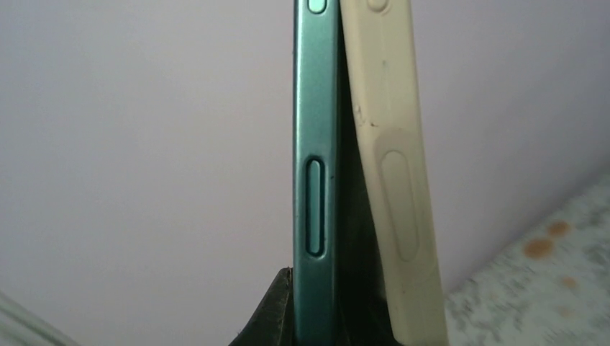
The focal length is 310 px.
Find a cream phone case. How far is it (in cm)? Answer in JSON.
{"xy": [378, 23], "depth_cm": 5.3}
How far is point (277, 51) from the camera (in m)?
0.388
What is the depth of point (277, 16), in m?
0.376
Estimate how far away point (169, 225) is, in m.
0.454
